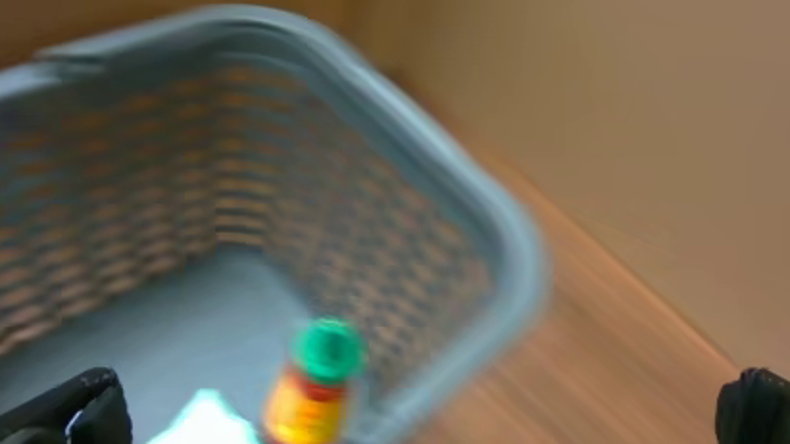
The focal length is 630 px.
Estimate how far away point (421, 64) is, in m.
0.879
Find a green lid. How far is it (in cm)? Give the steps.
Pixel: (329, 341)
Edges: (307, 328), (352, 373)
Size in pixels = sqrt((352 - 307)^2 + (373 - 328)^2) = 64 px
True size: about 4.2 cm
Distance from the camera = focal length * true size / size in pixels = 630 * 4.2 / 64 = 41.3 cm
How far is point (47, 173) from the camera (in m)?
0.404
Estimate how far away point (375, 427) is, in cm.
28.0
